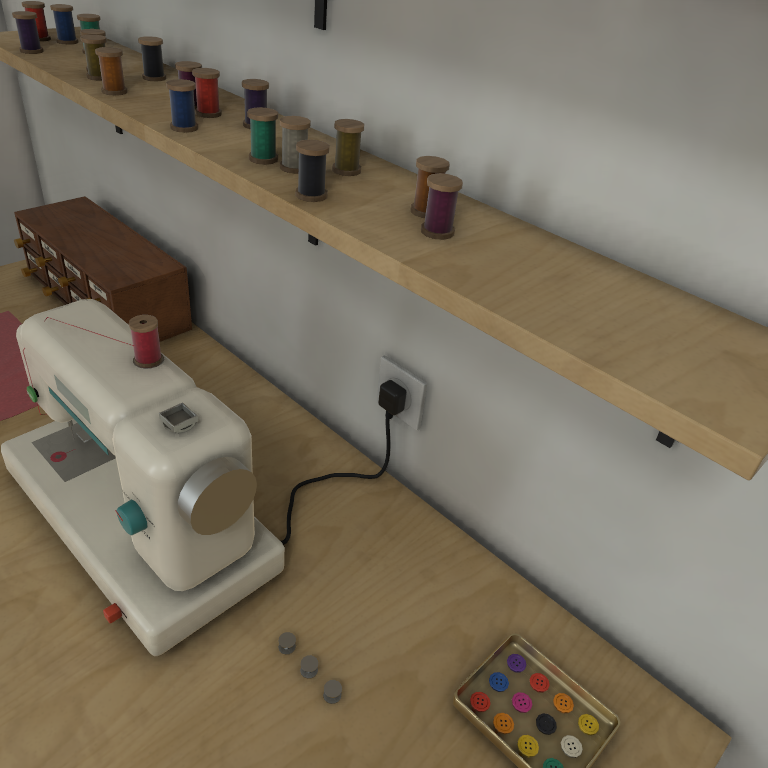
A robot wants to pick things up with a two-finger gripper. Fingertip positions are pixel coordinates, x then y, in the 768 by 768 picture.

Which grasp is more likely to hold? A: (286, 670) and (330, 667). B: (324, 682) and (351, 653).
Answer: A

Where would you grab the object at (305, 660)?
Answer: [[291, 668], [325, 668]]

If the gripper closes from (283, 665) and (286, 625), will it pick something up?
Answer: Yes

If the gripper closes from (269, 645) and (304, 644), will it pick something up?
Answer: Yes

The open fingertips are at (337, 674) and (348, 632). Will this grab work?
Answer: No

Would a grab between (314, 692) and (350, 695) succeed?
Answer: Yes

